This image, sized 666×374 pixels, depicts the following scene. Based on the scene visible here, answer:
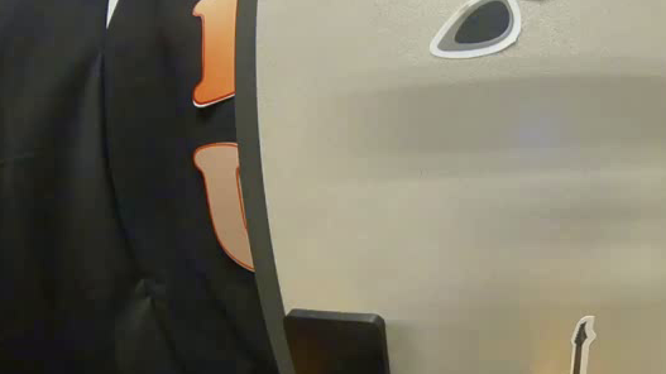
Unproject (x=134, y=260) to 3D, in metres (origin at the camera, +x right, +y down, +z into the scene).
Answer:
(-0.489, 0.185, 0.908)

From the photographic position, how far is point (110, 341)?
0.825m

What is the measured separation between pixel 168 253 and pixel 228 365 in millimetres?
325

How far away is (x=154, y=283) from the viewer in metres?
0.902

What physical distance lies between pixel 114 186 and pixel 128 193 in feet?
0.179

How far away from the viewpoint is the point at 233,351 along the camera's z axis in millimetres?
855

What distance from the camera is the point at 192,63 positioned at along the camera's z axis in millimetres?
828

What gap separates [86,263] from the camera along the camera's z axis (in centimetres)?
84.0

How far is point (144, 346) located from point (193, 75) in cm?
71.1

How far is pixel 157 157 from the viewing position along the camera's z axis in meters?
0.883

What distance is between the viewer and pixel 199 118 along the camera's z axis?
82.2 centimetres

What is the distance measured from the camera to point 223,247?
81.4cm

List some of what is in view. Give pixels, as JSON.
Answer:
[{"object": "shoe cabinet door", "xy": [595, 196]}]

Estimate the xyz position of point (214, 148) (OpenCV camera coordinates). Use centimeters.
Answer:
(-23.7, -8.9, 79.5)

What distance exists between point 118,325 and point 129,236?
0.790 feet
